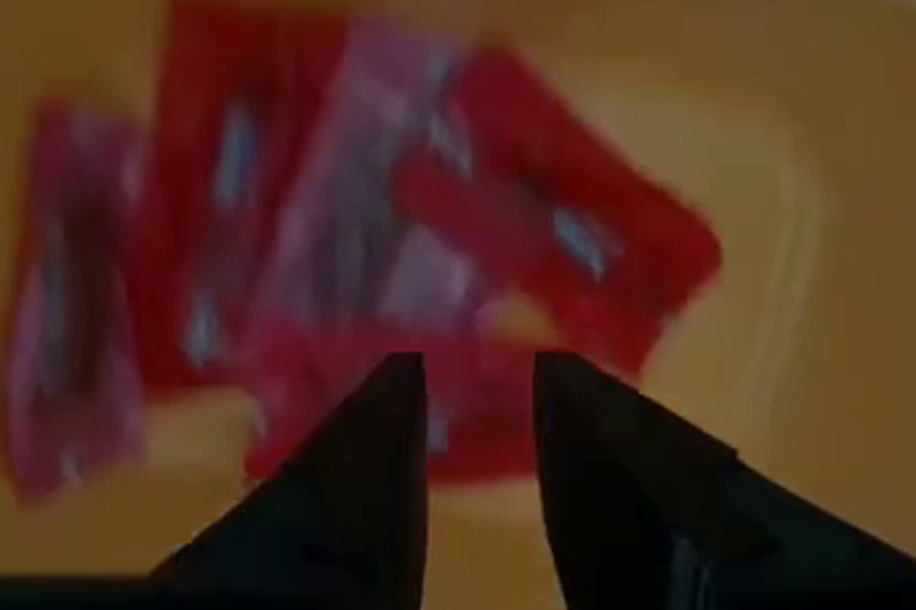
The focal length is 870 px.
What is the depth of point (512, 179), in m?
0.266
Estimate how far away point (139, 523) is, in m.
0.248
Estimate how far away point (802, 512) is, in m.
0.065
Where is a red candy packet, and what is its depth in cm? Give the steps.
Pixel: (523, 190)
Edge pixels: (446, 120), (677, 309)
Size in pixels = sqrt((677 - 446)^2 + (309 - 120)^2) = 298 px
Actual size: about 9.9 cm
Distance = focal length * actual size / size in pixels = 870 * 9.9 / 298 = 28.9 cm
